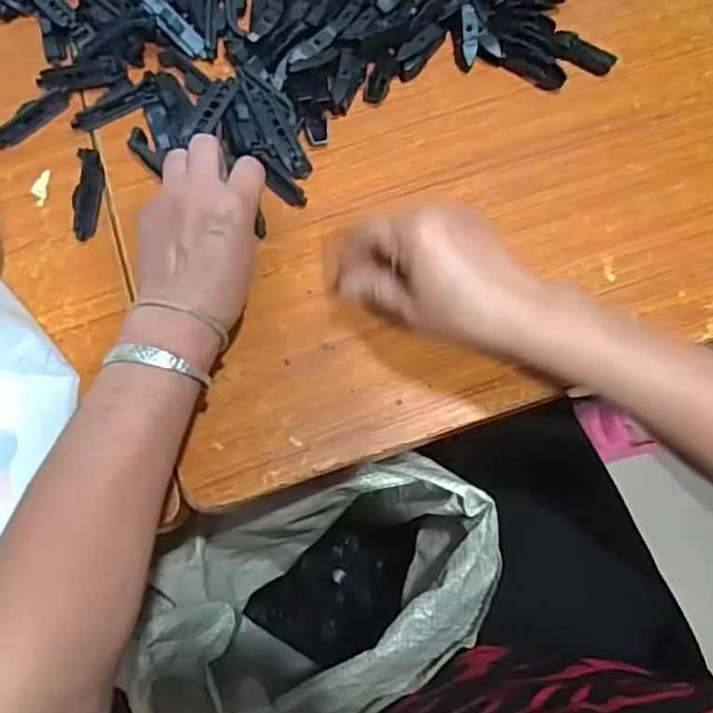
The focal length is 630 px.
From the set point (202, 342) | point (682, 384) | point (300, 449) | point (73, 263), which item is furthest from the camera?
point (73, 263)

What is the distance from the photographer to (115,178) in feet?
1.61

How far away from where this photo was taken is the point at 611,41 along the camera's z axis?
510 mm

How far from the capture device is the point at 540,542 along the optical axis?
0.57 metres

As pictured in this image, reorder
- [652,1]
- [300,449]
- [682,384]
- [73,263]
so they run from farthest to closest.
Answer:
[652,1] > [73,263] > [300,449] > [682,384]

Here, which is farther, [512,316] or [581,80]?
[581,80]

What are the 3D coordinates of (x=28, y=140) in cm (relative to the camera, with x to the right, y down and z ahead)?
(-26.3, -17.3, 49.9)

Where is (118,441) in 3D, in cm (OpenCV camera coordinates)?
(-12.9, 4.6, 33.6)

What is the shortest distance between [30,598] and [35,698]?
4.2 cm

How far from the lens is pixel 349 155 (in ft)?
1.60

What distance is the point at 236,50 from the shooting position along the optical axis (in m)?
0.50

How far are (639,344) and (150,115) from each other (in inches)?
15.72

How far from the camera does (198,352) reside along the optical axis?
0.38m

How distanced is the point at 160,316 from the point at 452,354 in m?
0.20

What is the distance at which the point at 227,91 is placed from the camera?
0.47 meters

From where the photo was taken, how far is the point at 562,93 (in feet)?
1.64

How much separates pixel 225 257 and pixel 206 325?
4.5 centimetres

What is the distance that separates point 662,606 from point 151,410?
42.8cm

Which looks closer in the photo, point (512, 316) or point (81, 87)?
point (512, 316)

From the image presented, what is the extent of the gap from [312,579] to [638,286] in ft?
1.55

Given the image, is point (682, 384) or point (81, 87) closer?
point (682, 384)

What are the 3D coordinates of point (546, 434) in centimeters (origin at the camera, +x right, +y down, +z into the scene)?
(17.8, 7.3, 58.8)

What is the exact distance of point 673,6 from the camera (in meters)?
0.52
